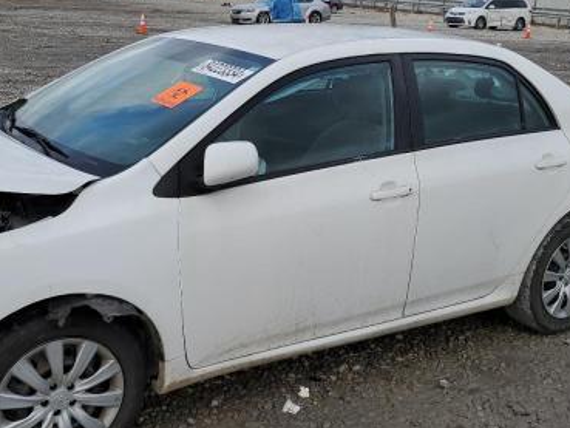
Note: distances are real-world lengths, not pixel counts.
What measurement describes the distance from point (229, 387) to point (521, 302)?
1708mm

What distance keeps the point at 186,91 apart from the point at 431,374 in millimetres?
1896

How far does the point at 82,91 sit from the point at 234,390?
165cm

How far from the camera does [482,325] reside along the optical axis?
4.65 metres

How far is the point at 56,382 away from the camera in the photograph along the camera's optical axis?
2922mm

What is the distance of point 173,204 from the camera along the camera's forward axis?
9.91 feet

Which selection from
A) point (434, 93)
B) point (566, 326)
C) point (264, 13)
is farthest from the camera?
point (264, 13)

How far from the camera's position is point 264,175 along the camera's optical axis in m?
3.26

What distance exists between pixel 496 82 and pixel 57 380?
2.66 meters

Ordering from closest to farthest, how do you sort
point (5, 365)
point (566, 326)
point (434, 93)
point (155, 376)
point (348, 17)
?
point (5, 365) → point (155, 376) → point (434, 93) → point (566, 326) → point (348, 17)

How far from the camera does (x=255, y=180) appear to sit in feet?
10.6

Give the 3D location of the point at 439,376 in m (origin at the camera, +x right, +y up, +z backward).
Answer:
(0.79, -0.83, -4.04)

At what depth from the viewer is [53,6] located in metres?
38.7

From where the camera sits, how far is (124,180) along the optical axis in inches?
118

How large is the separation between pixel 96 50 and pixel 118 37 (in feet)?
13.0

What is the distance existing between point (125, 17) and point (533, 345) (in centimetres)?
3140

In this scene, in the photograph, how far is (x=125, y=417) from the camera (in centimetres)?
312

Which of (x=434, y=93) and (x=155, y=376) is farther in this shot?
(x=434, y=93)

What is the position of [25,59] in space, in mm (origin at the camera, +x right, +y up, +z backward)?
(-5253, 3128, -15781)

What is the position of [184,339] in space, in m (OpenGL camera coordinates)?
(-0.41, -0.50, -3.15)

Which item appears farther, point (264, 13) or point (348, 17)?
point (348, 17)

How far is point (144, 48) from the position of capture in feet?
13.7

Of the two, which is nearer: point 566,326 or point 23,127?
point 23,127
